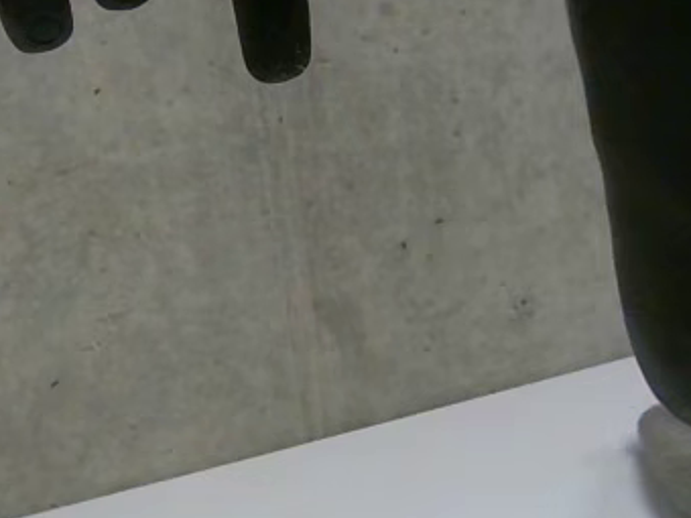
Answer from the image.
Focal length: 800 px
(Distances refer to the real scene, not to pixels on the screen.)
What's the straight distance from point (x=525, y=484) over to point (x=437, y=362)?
16.4 cm
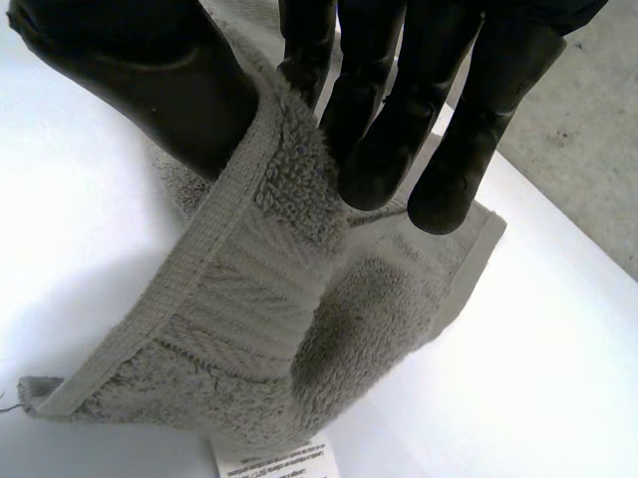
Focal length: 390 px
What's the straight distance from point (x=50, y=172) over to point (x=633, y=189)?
66.4 cm
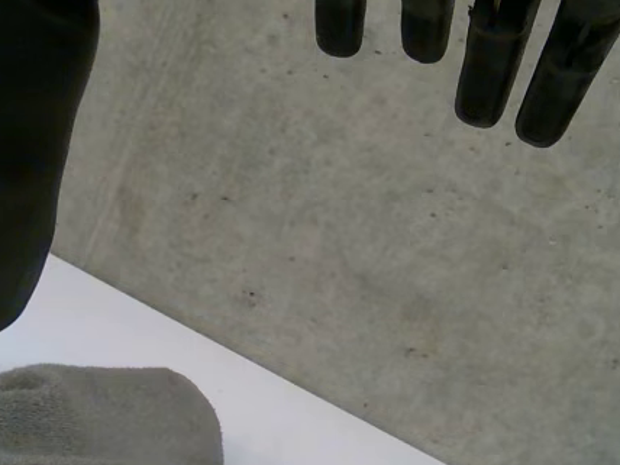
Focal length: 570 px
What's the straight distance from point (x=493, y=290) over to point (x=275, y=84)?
33.7 cm
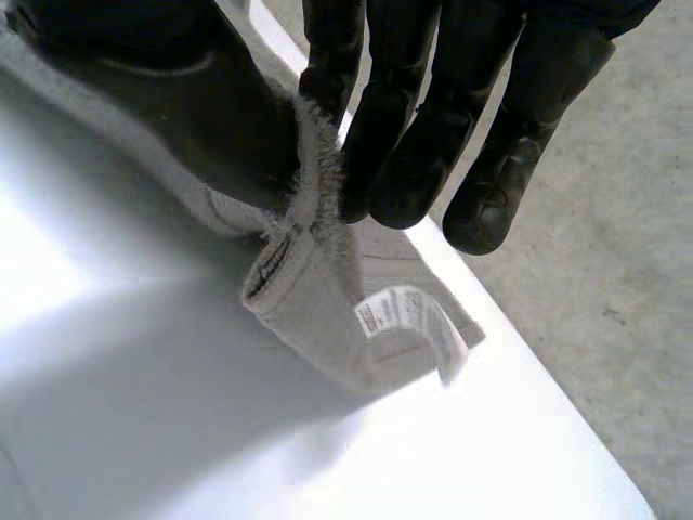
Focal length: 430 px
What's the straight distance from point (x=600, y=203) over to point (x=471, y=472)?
36.6 cm
